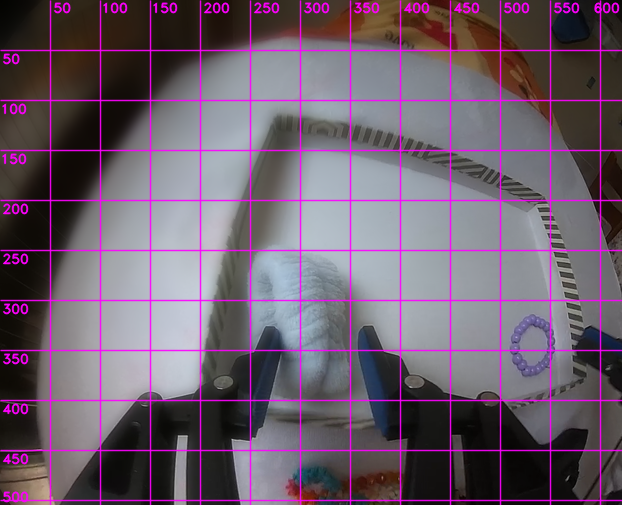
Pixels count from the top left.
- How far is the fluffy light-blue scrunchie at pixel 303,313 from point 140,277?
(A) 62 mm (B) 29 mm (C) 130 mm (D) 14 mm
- C
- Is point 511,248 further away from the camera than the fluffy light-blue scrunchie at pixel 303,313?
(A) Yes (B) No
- A
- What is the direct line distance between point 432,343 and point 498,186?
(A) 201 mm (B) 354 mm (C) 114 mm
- A
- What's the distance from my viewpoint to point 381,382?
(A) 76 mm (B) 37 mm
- A
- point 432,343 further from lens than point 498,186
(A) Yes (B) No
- B
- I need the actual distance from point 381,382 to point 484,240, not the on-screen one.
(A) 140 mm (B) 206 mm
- B
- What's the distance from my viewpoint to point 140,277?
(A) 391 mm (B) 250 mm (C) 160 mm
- C
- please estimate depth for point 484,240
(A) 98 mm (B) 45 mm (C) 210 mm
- C
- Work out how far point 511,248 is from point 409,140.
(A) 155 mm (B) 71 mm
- A
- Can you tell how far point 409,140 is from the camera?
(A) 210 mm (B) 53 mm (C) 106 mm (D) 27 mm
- A
